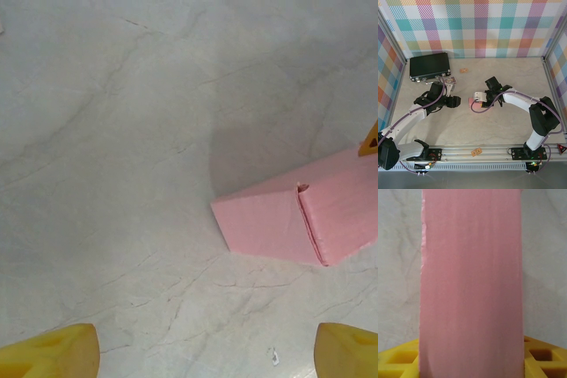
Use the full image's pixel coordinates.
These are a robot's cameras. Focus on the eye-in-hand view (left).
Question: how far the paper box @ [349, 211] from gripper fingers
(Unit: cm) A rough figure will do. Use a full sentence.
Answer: Measured from the fingertips, the paper box @ [349, 211] is 11 cm away.

